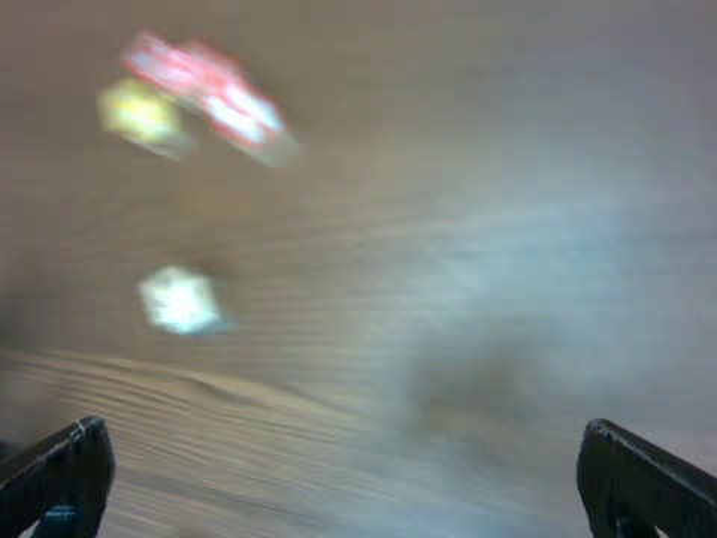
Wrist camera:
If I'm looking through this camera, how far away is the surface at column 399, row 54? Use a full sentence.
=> The surface at column 399, row 54 lies at roughly 30.5 centimeters from the camera.
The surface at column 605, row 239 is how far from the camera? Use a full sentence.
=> Along the camera's viewing axis, the surface at column 605, row 239 is 26.2 centimeters out.
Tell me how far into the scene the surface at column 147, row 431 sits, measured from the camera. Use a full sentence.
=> The surface at column 147, row 431 is at a depth of 32.6 centimeters.
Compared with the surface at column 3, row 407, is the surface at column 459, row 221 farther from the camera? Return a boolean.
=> False
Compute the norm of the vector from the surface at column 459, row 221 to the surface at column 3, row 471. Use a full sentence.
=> The straight-line distance between the surface at column 459, row 221 and the surface at column 3, row 471 is 24.9 centimeters.
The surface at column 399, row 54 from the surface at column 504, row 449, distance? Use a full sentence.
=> The surface at column 399, row 54 and the surface at column 504, row 449 are 24.2 centimeters apart.
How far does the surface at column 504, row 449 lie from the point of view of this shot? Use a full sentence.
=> The surface at column 504, row 449 sits 26.4 centimeters from the camera.
